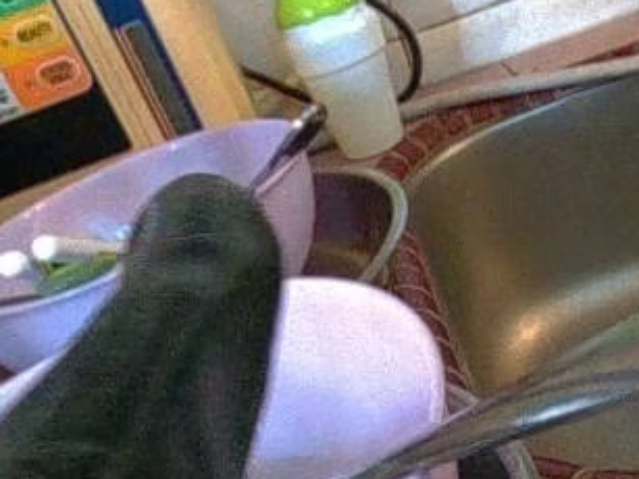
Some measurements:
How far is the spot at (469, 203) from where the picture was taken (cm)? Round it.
About 46 cm from the camera.
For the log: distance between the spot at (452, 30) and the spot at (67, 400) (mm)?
roughly 507 mm
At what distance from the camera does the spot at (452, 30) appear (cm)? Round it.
Maybe 54 cm.
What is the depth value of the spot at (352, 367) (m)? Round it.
The spot at (352, 367) sits about 0.19 m away.
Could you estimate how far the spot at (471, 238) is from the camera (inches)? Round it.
Roughly 18 in from the viewpoint.
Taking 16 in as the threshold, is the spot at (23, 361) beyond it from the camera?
no
